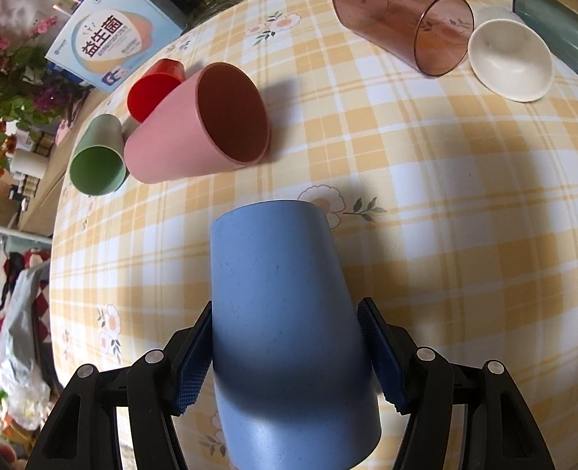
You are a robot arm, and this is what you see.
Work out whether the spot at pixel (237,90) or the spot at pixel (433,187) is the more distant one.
spot at pixel (237,90)
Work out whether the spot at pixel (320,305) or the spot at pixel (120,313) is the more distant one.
spot at pixel (120,313)
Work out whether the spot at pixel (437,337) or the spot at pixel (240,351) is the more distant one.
spot at pixel (437,337)
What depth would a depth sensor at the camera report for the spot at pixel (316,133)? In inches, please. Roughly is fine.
6
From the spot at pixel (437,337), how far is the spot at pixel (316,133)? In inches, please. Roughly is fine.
6
